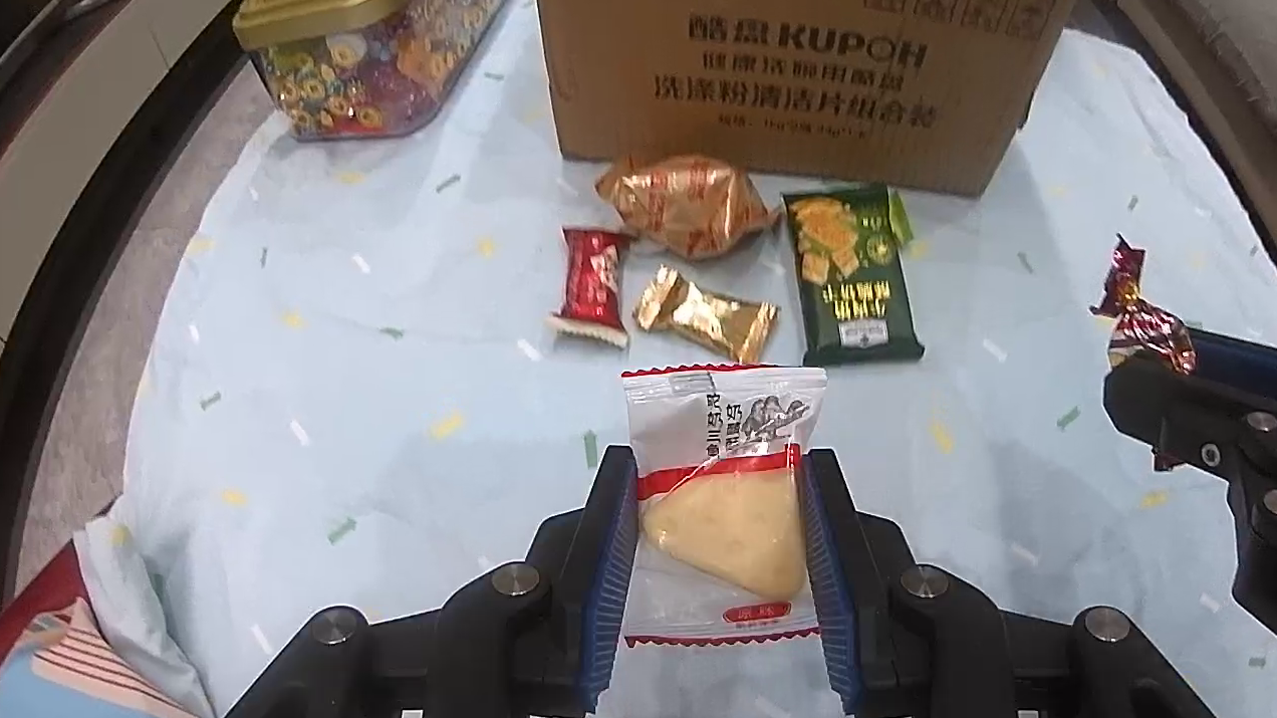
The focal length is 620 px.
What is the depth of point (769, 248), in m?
0.295
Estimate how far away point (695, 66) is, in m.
0.263
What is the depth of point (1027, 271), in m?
0.296
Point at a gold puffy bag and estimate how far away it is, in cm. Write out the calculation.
Location: (682, 204)
Endpoints: (665, 250), (706, 158)
Apparent size = sqrt((706 - 665)**2 + (250 - 158)**2) = 101 px
Actual size ~ 4.4 cm
Distance = focal length * actual size / apparent size = 620 * 4.4 / 101 = 27.0 cm
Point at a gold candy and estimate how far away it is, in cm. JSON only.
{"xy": [707, 318], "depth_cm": 26.4}
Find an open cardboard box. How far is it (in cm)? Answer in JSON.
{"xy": [796, 19], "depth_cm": 23.8}
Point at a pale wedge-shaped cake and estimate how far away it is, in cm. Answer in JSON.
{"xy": [723, 489], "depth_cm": 11.7}
